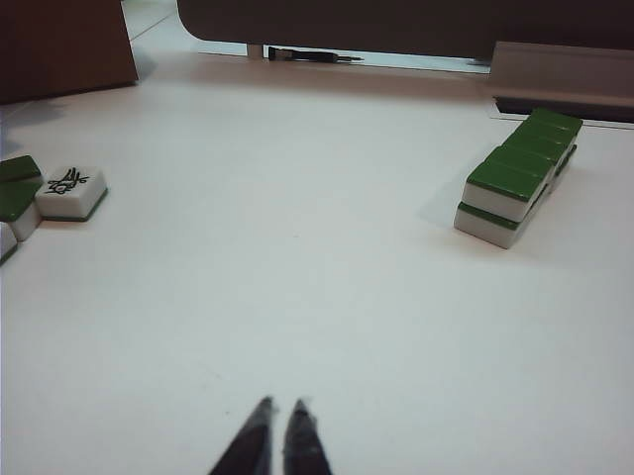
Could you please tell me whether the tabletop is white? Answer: Yes, the tabletop is white.
Need depth of the spot at pixel x=420, y=386 from the camera. Use a full sentence. Answer: The distance between the camera and the spot at pixel x=420, y=386 comes out to 23.4 centimeters.
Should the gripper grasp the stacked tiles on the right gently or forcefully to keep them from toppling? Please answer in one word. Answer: Gently.
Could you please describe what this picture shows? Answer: A gripper points out over a white tabletop with green-and-white tiles on the left and right sides, and some dark brown objects at the far edge.
